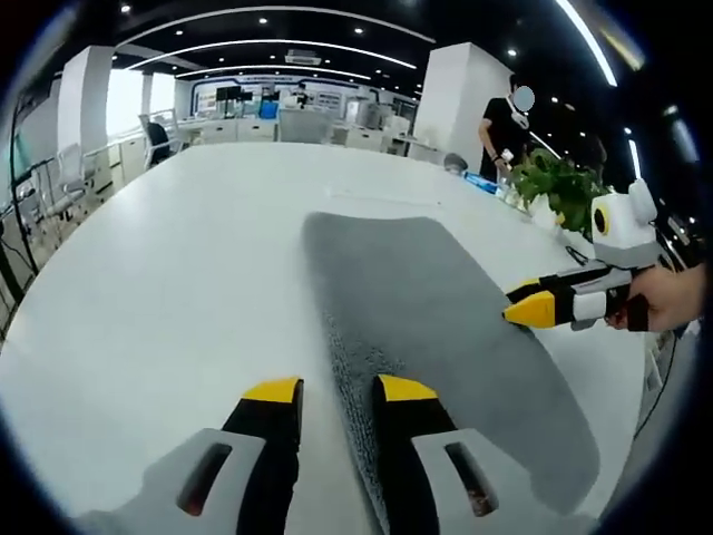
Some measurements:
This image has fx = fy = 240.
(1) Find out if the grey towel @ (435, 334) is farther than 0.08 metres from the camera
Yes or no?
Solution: yes
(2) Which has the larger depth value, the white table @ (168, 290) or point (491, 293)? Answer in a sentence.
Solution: Of the white table @ (168, 290) and point (491, 293), the one farther from the camera is point (491, 293).
